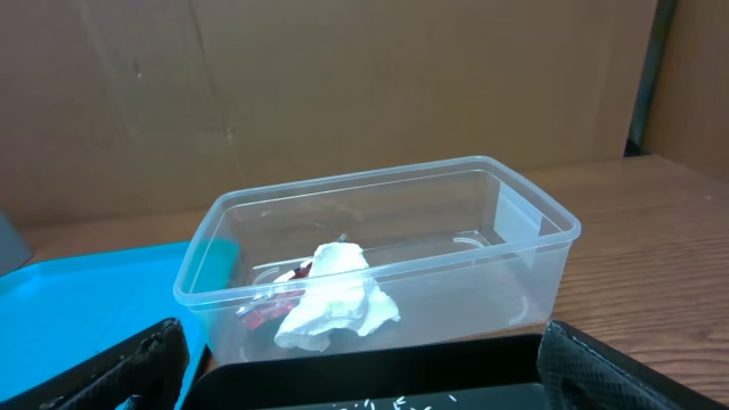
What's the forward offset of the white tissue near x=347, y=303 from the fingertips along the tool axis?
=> 15.5 cm.
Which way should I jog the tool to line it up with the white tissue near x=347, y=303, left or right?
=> Left.
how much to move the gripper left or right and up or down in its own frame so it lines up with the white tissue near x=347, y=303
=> 1.1 cm left, 11.7 cm down.
